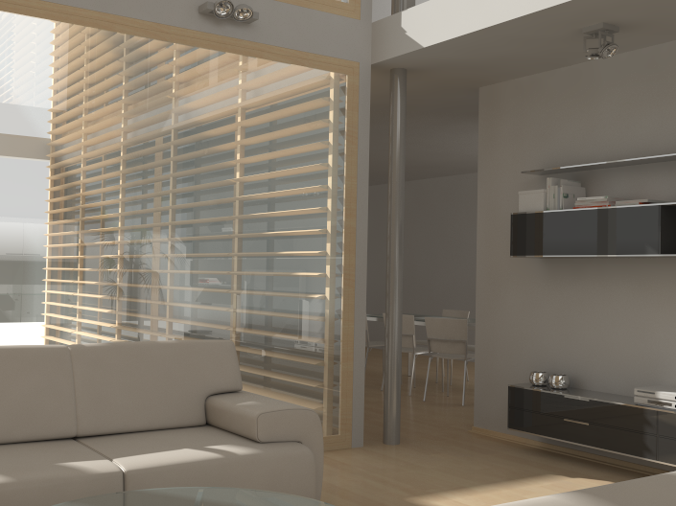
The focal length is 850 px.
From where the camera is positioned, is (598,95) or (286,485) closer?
(286,485)

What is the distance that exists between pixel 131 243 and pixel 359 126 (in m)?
1.86

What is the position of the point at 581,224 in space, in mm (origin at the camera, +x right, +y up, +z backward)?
(1562, 182, -5454)

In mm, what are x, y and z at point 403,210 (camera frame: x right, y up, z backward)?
(469, 307, -6119)

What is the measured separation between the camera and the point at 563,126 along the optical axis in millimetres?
5987

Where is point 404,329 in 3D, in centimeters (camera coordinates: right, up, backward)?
(67, -78, -867)

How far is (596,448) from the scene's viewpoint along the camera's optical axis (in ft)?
17.4

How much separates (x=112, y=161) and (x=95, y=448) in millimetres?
1892

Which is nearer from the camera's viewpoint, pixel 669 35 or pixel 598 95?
pixel 669 35

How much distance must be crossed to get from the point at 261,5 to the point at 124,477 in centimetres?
332

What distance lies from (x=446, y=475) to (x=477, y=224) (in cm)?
223

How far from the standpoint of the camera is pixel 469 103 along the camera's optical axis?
734 cm

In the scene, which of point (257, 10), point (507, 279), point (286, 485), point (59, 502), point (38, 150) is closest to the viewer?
point (59, 502)

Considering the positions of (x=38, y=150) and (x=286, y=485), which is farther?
(x=38, y=150)

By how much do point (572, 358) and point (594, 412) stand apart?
60 cm

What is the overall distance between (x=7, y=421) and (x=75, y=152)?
1.72 m

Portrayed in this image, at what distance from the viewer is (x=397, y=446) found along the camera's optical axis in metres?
6.02

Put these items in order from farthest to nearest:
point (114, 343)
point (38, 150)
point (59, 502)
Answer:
1. point (38, 150)
2. point (114, 343)
3. point (59, 502)

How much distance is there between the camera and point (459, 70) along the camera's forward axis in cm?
615

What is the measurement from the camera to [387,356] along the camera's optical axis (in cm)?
608

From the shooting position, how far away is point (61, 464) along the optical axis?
134 inches

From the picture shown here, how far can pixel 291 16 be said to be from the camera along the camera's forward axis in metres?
5.66

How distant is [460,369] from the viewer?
11.1 metres
